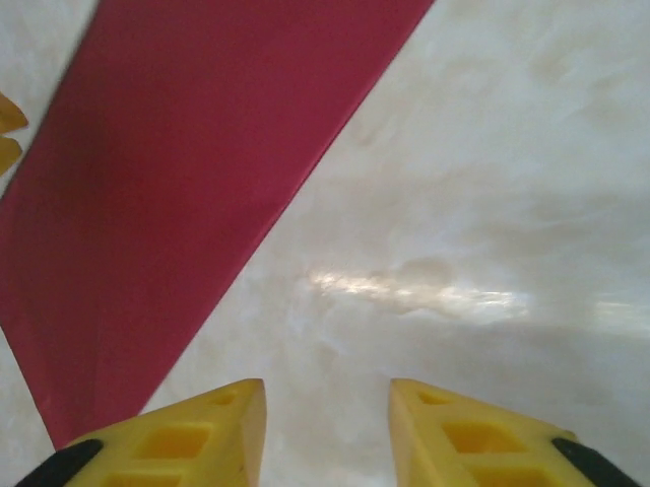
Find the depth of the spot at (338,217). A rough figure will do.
about 21 cm
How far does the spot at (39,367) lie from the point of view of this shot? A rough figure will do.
about 33 cm
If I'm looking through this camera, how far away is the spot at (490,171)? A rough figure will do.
about 17 cm
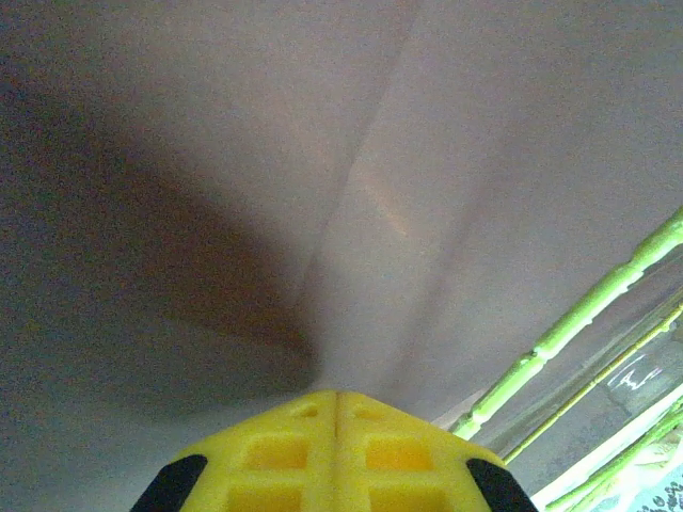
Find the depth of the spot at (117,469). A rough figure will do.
about 9 cm
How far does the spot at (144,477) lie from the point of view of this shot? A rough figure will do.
about 9 cm
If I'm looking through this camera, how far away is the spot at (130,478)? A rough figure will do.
about 9 cm
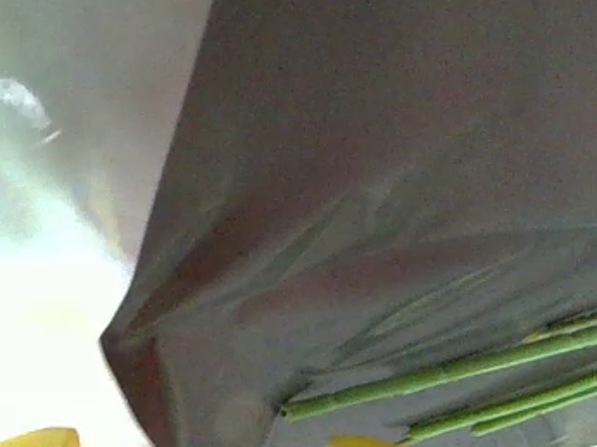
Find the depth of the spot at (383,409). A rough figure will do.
about 26 cm
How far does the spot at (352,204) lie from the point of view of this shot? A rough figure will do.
about 14 cm
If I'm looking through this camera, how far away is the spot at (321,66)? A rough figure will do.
about 10 cm
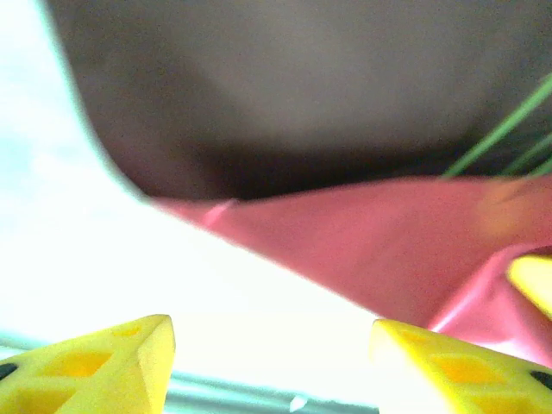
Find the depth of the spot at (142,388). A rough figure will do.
about 7 cm
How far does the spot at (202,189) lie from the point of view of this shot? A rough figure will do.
about 17 cm
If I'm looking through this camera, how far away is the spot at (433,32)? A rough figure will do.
about 17 cm
